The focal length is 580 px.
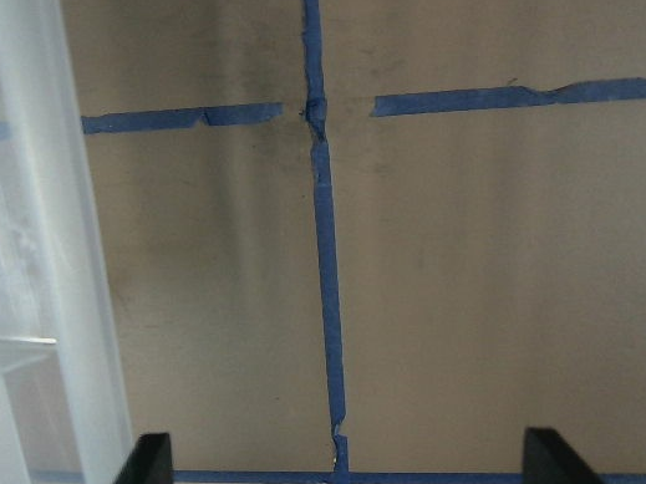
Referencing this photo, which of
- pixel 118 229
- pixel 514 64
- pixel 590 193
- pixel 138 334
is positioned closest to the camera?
pixel 514 64

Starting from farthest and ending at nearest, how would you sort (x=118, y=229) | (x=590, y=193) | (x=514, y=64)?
(x=118, y=229) → (x=590, y=193) → (x=514, y=64)

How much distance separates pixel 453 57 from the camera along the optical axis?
0.898 ft

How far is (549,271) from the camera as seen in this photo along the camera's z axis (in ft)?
1.021

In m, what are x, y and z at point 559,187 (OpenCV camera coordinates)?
(0.119, -0.028, 0.294)

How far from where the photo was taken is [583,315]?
0.320m

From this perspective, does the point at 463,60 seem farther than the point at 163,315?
No

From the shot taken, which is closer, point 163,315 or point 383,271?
point 383,271

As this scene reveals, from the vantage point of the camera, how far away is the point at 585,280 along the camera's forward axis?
312 millimetres

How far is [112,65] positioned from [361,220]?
0.151 meters

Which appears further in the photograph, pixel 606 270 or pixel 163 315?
pixel 163 315

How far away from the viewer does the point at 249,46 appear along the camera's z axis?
0.916ft

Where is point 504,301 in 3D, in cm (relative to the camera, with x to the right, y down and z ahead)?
(10.0, 3.3, 32.0)

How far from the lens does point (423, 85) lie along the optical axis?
28.0 centimetres

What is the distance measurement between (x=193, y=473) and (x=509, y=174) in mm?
278

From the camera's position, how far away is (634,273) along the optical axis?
1.010ft

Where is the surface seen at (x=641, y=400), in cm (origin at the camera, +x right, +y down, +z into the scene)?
(18.3, 9.1, 33.7)

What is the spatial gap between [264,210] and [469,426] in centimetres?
18.2

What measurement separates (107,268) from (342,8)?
0.640 feet

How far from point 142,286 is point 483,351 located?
0.659ft

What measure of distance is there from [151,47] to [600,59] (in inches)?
8.48

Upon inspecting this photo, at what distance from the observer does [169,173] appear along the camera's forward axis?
1.008 ft

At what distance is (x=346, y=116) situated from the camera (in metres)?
0.288
